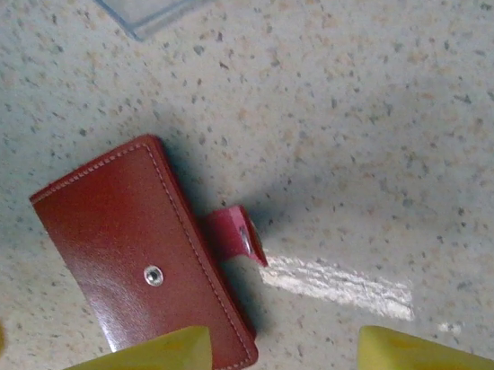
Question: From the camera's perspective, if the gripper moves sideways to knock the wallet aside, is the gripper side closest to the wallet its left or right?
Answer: left

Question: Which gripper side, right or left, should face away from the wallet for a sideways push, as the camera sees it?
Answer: right

